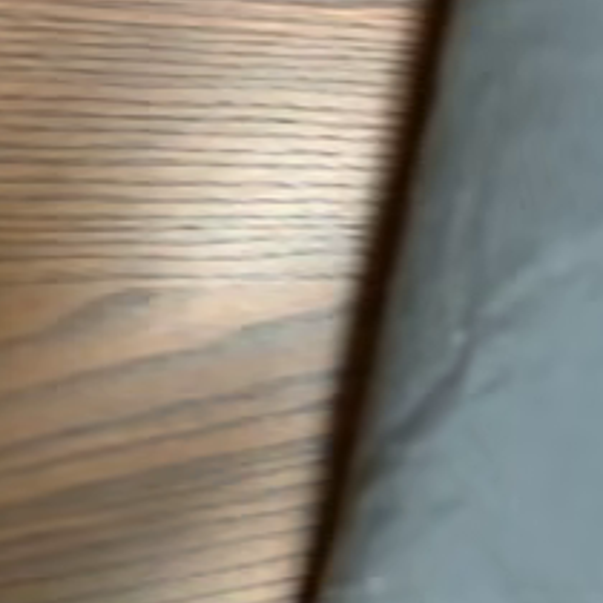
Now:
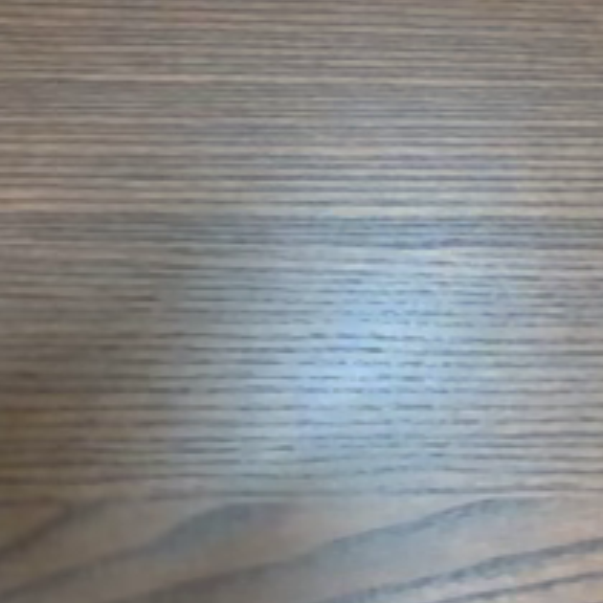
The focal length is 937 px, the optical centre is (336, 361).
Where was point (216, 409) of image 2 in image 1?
[113, 183]
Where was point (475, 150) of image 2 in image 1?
out of view
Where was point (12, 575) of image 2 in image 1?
out of view
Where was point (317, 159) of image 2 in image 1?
out of view
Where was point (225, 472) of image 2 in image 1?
[124, 253]
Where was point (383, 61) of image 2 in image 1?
out of view
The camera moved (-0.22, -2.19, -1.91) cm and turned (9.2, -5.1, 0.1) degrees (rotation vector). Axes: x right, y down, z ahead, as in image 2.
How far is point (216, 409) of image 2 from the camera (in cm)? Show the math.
Same point in image 1: (113, 183)
Lens distortion: small
With the camera's turn undone = (113, 183) rotated by (-9.2, 5.1, -0.1) degrees = (203, 338)
Disparity in y = 338 - 409 = -71 px
Pixels from centre = 338 - 361 = -23 px
Depth = (focal length · move down - pixels from centre · move ahead) / disparity = (937 · (-2.19) - (-23) · (-1.91)) / (-71) = (-2052.03 - 43.93) / (-71) = -2095.96 / (-71) = 29.5 cm
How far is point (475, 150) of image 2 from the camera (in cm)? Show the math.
Same point in image 1: out of view, so can't triangulate
Depth by eye ≈ 30.9 cm
